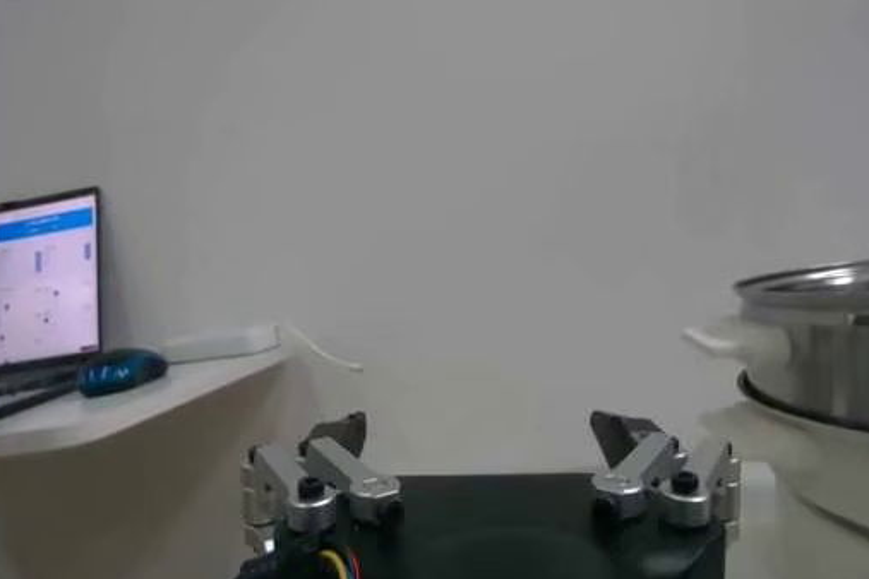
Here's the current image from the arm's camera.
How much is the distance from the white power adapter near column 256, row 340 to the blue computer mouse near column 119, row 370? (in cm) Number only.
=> 16
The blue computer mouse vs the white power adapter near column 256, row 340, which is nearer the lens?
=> blue computer mouse
